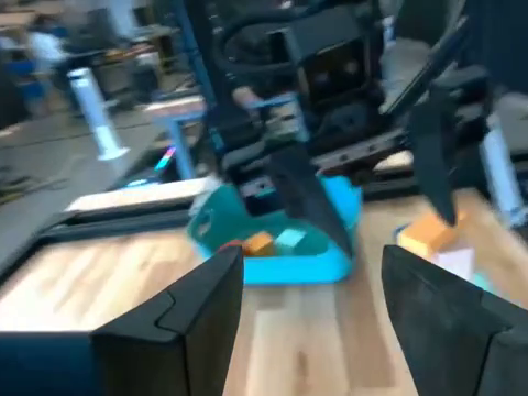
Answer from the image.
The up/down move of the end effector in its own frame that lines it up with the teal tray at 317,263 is 14.4cm down.
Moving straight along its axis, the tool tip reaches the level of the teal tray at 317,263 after 25.1cm.
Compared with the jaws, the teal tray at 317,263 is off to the right.
